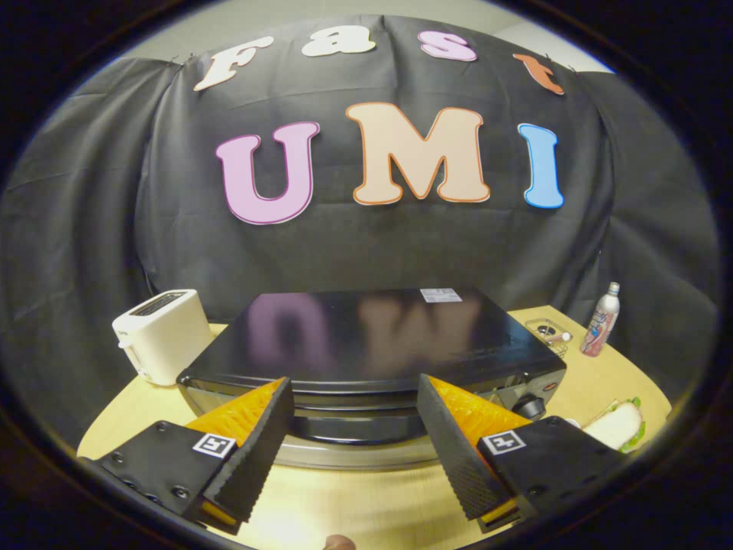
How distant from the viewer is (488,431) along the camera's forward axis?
0.237 feet

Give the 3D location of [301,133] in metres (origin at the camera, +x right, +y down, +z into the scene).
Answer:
(-0.153, -0.393, 0.495)

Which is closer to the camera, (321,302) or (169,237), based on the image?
(321,302)

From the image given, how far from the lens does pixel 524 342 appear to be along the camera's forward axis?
0.19 meters

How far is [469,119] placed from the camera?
48.7 cm

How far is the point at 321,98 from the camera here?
1.537 ft

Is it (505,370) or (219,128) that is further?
(219,128)

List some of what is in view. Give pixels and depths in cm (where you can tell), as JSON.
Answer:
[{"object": "slim bottle", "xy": [600, 319]}, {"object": "sandwich", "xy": [620, 425]}, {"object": "smooth white toaster", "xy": [163, 334], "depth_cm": 32.5}, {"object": "pale wooden bench", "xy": [356, 504]}]

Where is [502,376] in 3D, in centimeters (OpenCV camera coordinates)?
(10.2, 8.5, 15.2)

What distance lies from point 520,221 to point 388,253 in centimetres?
39.7

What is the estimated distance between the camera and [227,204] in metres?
0.56

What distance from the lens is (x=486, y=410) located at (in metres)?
0.09

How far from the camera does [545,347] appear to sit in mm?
179

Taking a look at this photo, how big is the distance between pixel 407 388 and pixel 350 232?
0.49 metres

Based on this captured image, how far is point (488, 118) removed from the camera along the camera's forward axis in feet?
1.60

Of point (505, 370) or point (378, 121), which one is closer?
point (505, 370)

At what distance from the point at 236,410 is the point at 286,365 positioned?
0.09 meters

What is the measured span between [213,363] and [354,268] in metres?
0.48
